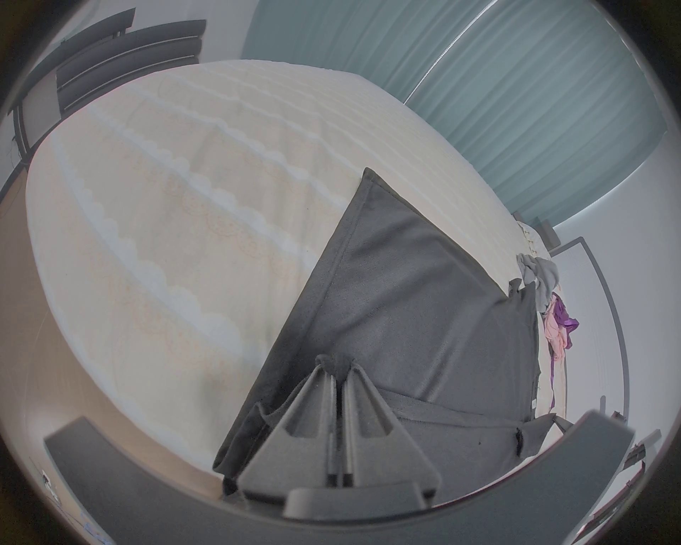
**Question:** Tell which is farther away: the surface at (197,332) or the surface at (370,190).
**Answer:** surface at (370,190)

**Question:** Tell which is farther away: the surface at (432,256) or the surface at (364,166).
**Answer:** surface at (364,166)

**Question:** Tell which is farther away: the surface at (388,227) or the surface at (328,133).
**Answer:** surface at (328,133)

